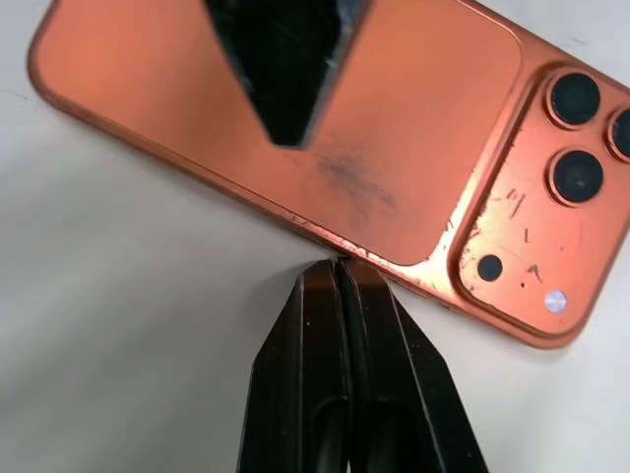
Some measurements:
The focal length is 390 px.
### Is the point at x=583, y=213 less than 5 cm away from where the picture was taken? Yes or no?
no

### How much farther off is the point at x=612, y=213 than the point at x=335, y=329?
about 3.2 cm

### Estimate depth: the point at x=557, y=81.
about 9.6 cm

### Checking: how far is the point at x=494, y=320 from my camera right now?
about 9.5 cm

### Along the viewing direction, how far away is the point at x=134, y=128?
about 9.2 cm

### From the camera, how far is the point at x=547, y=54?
about 9.9 cm

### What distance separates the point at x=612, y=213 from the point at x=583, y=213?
about 0.8 cm

